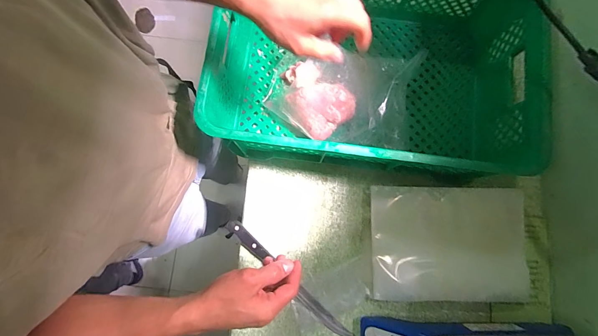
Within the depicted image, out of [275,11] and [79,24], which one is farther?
[275,11]

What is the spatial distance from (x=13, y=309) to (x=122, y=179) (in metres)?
0.141

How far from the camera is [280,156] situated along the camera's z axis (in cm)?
55.4

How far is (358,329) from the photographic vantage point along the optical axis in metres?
0.534

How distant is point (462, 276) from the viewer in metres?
0.516

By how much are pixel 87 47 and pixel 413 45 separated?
1.898 feet

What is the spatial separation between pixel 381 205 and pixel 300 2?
1.236 ft

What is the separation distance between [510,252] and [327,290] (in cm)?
32.4

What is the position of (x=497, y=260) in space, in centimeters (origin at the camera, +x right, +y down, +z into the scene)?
(34.4, 16.0, 51.6)

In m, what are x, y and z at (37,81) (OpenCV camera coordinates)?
(-0.184, -0.061, 0.210)

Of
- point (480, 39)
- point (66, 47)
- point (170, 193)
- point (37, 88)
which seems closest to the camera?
point (37, 88)

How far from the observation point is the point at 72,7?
0.800 feet

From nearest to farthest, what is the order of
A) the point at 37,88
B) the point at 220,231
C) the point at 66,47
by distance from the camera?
1. the point at 37,88
2. the point at 66,47
3. the point at 220,231

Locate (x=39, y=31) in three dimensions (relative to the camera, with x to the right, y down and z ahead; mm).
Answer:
(-182, -96, 210)

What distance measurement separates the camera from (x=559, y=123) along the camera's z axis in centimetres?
56.5

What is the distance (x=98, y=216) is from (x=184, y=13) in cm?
147.8

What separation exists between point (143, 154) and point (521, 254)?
24.34 inches

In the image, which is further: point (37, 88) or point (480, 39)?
point (480, 39)

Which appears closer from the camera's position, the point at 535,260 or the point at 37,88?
the point at 37,88

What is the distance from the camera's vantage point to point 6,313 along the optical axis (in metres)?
0.242

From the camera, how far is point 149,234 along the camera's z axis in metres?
0.508

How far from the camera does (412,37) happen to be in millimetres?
624

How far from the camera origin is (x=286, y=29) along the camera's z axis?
32.2 cm
